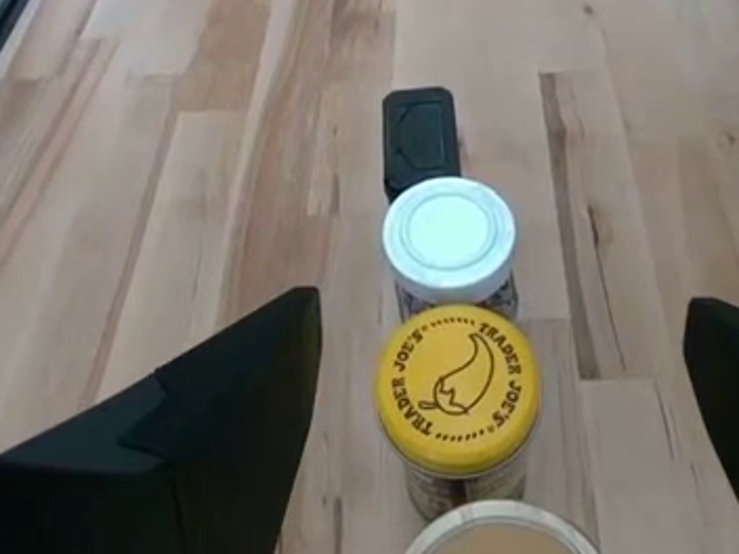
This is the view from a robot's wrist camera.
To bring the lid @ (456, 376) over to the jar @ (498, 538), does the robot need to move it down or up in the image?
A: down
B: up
A: down
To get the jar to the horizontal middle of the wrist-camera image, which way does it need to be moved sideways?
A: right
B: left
B: left
